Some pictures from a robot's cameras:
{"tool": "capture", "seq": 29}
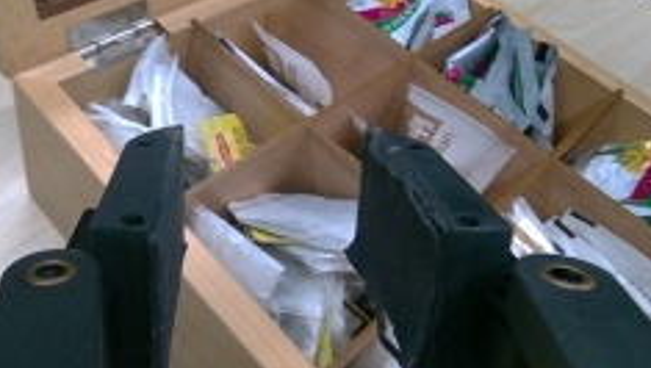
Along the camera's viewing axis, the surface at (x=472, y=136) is twenty-six centimetres out.
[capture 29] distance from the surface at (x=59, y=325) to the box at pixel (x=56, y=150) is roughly seventeen centimetres
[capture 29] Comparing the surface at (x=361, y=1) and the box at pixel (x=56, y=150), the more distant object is the surface at (x=361, y=1).
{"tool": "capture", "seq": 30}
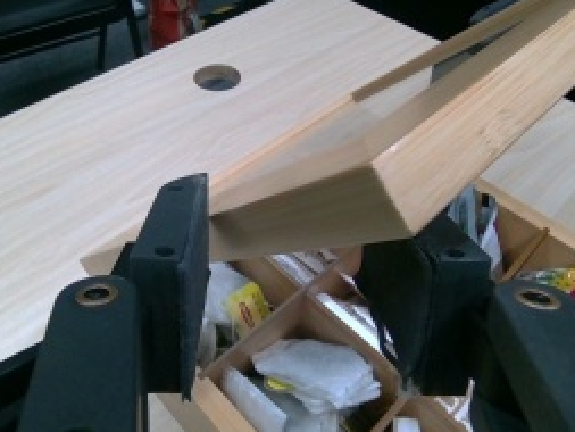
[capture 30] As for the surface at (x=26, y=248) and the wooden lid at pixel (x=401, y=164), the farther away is the surface at (x=26, y=248).
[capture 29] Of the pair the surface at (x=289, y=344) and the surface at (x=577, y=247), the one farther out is the surface at (x=577, y=247).
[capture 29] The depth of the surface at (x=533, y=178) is twenty-five centimetres.
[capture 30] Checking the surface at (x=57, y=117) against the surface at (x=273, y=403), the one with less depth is the surface at (x=273, y=403).
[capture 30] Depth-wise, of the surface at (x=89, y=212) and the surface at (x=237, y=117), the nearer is the surface at (x=89, y=212).
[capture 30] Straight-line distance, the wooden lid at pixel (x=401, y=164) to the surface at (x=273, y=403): twenty centimetres.
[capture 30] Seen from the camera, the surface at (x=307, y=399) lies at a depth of twenty-three centimetres.
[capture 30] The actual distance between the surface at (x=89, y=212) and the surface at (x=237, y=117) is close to seventeen centimetres.
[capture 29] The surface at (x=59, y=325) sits six centimetres from the camera.
